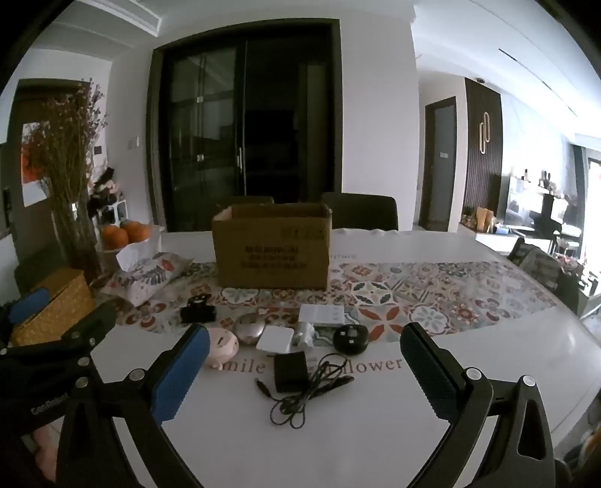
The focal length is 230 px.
### Which is further into the scene, pixel (326, 129) or the white table at (375, 432)?
pixel (326, 129)

### which is deeper pixel (486, 209) or pixel (239, 166)
pixel (486, 209)

### Range to pixel (205, 161) in m?
1.61

### How far away does pixel (131, 155) sit from the point where this was shot in m?
1.43

